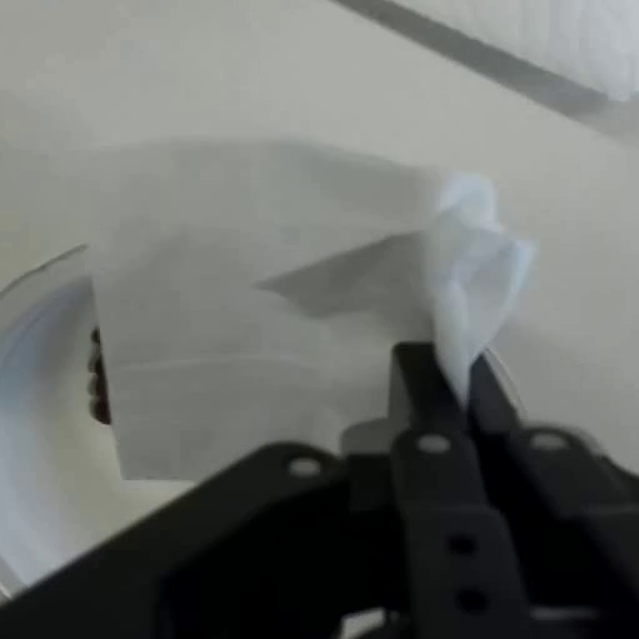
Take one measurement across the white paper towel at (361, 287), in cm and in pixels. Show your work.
Actual span ≈ 8.4 cm
Edge pixels: (99, 322), (528, 265)
Span in pixels = √((528 − 99)² + (322 − 265)²) = 433 px
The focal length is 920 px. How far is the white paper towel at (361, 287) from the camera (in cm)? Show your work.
Depth = focal length × actual span ÷ span in pixels = 920 × 8.4 ÷ 433 = 17.8 cm
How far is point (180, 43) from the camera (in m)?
0.235
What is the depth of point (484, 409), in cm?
14.1
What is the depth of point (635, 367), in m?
0.272
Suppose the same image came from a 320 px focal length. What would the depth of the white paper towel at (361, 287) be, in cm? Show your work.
Depth = focal length × actual span ÷ span in pixels = 320 × 8.4 ÷ 433 = 6.2 cm
